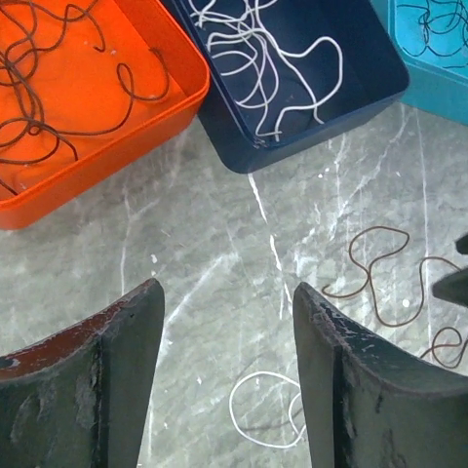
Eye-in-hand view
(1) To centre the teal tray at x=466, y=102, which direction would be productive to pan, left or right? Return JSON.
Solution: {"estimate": "right"}
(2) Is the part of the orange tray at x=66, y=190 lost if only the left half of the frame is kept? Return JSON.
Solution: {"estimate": "no"}
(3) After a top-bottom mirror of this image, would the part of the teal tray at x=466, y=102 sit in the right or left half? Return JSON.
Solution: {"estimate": "right"}
